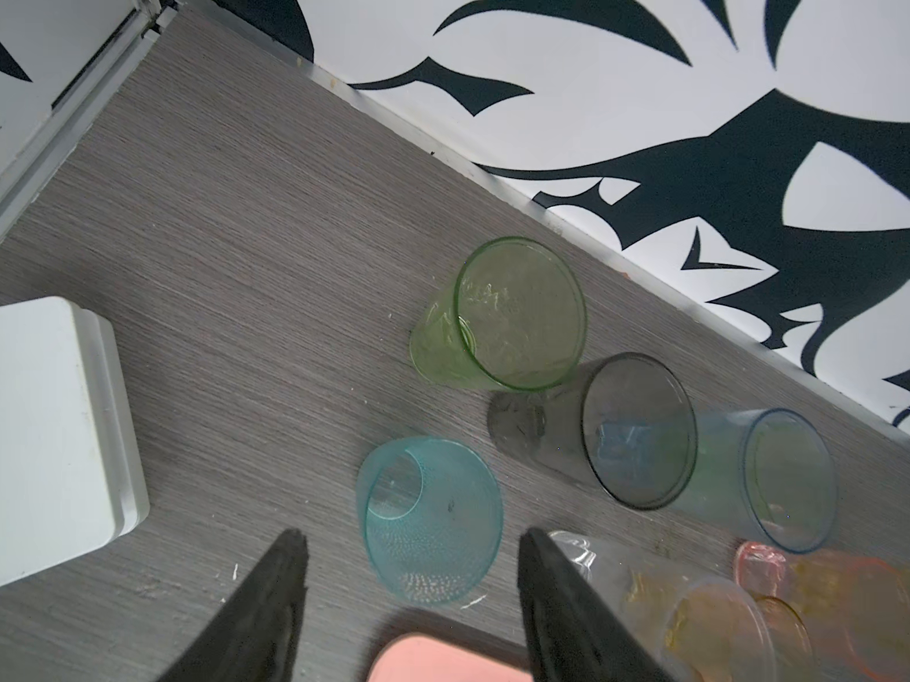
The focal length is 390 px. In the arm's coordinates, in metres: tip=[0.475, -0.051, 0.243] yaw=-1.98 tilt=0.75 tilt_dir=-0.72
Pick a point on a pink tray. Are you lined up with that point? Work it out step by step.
Pink tray: at (420, 666)
Spot straight below the gripper: (327, 472)
Gap right in the image: about 0.075 m
Gap up in the image: about -0.134 m
Image right, in the arm's axes = (cos(yaw), sin(yaw)) = (cos(-1.98), sin(-1.98)) = (-0.398, -0.917)
Image up, in the arm's axes = (-sin(yaw), cos(yaw)) = (0.917, -0.398)
Move = gap right * image right + gap up * image up = 0.075 * (-0.398, -0.917) + (-0.134) * (0.917, -0.398) = (-0.153, -0.015) m
New position = tip + move = (0.475, -0.051) + (-0.153, -0.015) = (0.322, -0.066) m
Distance to move = sqrt((-0.153)^2 + (-0.015)^2) = 0.154 m
Lined up (within 0.02 m)? 0.154 >= 0.02, so no
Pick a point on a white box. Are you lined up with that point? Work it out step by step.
White box: at (30, 386)
Spot straight below the gripper: (327, 472)
Gap right in the image: about -0.174 m
Gap up in the image: about 0.053 m
Image right, in the arm's axes = (cos(yaw), sin(yaw)) = (cos(-1.98), sin(-1.98)) = (-0.398, -0.917)
Image up, in the arm's axes = (-sin(yaw), cos(yaw)) = (0.917, -0.398)
Move = gap right * image right + gap up * image up = -0.174 * (-0.398, -0.917) + 0.053 * (0.917, -0.398) = (0.118, 0.138) m
New position = tip + move = (0.475, -0.051) + (0.118, 0.138) = (0.593, 0.087) m
Distance to move = sqrt(0.118^2 + 0.138^2) = 0.182 m
Lined up (within 0.02 m)? 0.182 >= 0.02, so no
